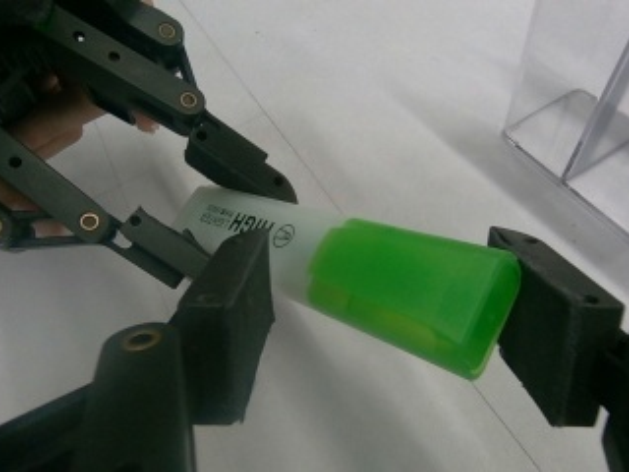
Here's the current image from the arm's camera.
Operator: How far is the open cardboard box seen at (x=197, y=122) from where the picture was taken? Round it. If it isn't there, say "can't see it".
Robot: can't see it
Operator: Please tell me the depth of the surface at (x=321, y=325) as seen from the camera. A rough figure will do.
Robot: 181 millimeters.
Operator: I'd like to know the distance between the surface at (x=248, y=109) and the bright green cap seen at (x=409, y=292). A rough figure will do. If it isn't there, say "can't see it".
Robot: 204 millimeters.
